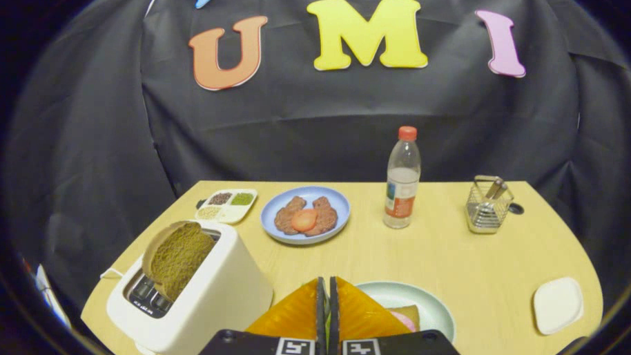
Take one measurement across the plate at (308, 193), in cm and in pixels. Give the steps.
True size ≈ 20.9 cm
Edge pixels: (262, 222), (349, 208)
Size in the image = √((349 − 262)² + (222 − 208)²) = 88 px
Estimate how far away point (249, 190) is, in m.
0.642
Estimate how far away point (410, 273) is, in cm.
34.2
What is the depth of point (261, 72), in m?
0.627
